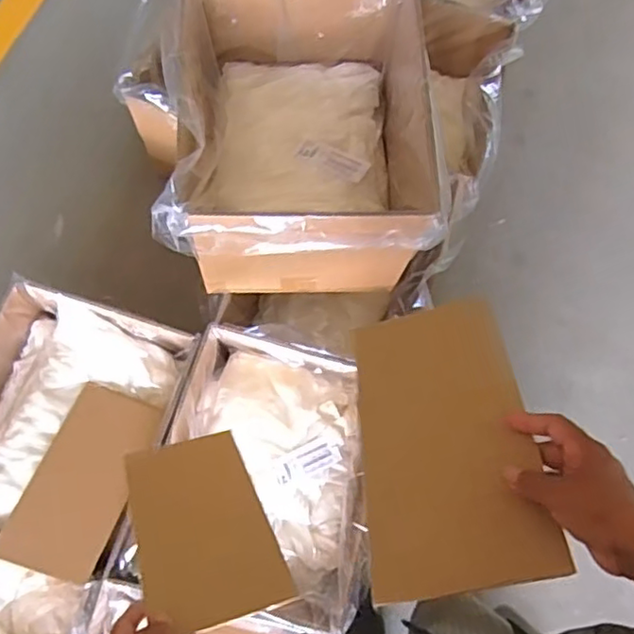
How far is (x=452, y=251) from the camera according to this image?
1.083 m

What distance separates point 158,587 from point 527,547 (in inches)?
14.58

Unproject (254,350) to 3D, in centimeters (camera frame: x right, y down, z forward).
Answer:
(-10.5, 5.6, 103.9)

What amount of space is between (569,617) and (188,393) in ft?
2.641

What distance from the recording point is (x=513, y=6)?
46.55 inches

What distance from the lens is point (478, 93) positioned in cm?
115.7

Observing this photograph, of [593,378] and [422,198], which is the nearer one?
[422,198]

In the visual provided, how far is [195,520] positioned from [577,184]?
3.702 feet

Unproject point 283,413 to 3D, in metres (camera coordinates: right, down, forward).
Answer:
(-0.056, 0.161, 1.034)

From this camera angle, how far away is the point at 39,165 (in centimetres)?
139.9

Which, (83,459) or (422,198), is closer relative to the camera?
(422,198)

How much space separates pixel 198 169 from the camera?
0.809 meters

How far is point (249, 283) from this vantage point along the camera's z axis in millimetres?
1007

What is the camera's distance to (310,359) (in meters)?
1.022

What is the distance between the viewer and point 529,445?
52.3 centimetres

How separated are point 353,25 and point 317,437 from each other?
2.147ft

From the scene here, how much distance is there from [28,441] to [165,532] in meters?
0.416

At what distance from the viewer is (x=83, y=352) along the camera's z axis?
1029 millimetres

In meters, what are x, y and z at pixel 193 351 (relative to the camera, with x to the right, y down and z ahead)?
(-0.205, 0.058, 1.021)

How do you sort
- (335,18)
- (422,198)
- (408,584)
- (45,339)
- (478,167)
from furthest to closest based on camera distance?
(478,167) → (45,339) → (335,18) → (422,198) → (408,584)

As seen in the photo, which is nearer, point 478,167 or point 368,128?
point 368,128

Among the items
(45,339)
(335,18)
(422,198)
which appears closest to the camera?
(422,198)

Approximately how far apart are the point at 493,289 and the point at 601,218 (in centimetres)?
28.0
